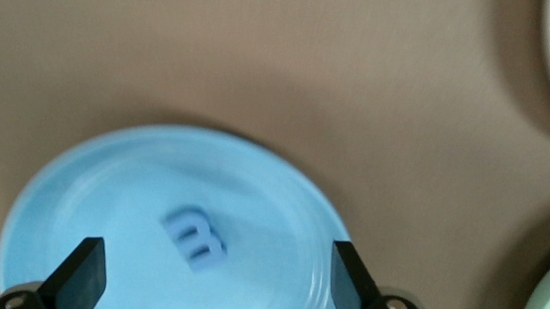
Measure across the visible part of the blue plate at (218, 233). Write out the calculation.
Actual span ≈ 17.7 cm
Opposite edges: (2, 236), (347, 236)
Span in pixels = 347 − 2 = 345 px
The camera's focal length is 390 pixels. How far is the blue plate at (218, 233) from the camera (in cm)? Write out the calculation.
Distance from the camera = focal length × actual span / span in pixels = 390 × 17.7 / 345 = 20.0 cm
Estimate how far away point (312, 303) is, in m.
0.223
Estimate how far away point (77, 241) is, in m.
0.219
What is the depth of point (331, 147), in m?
0.206
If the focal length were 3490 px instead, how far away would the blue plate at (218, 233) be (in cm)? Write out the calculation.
Distance from the camera = focal length × actual span / span in pixels = 3490 × 17.7 / 345 = 179.1 cm
